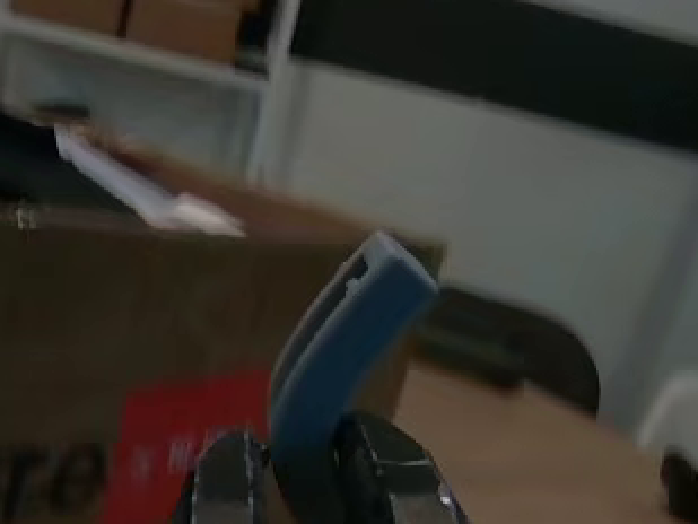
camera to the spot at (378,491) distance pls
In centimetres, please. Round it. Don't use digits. nine centimetres
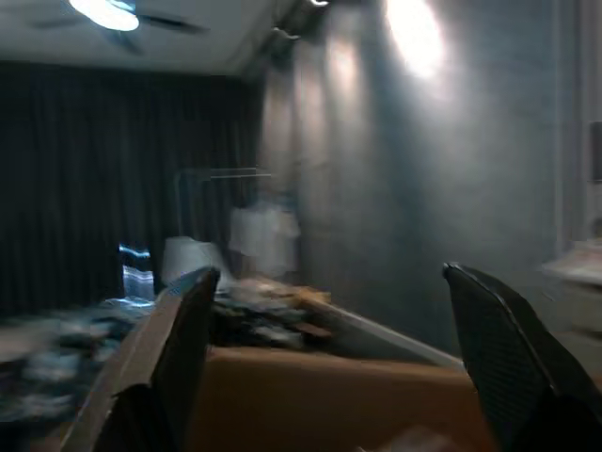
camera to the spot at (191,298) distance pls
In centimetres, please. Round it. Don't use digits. nine centimetres
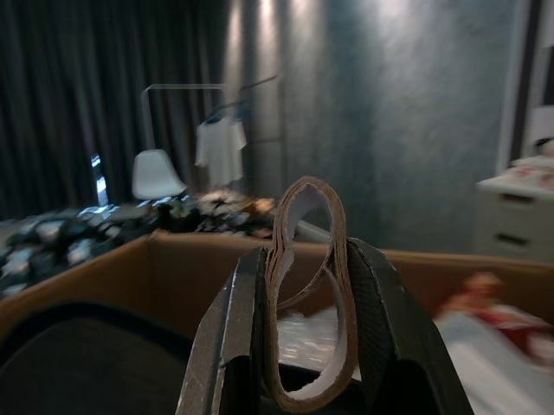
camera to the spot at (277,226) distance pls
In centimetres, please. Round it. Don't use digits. eleven centimetres
